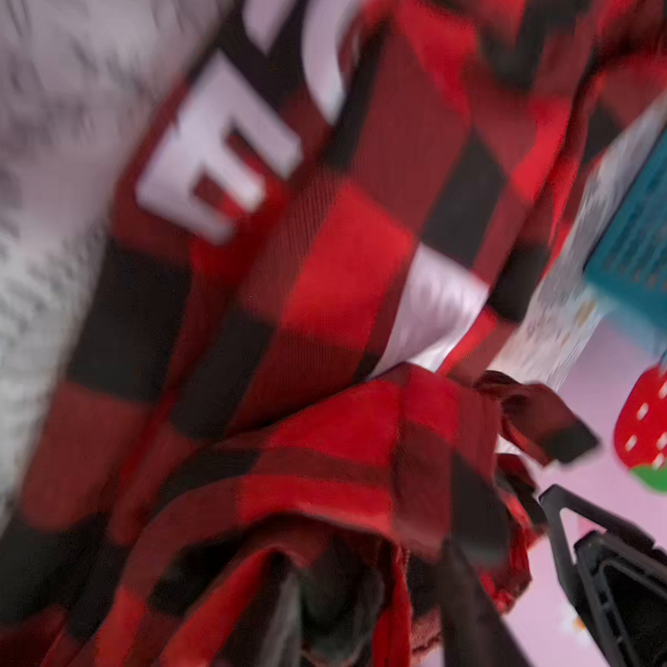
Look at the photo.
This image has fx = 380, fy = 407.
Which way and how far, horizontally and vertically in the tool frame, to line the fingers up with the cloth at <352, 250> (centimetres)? 0.6 centimetres left, 5.6 centimetres up
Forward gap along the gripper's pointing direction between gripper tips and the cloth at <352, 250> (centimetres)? 5.9 centimetres
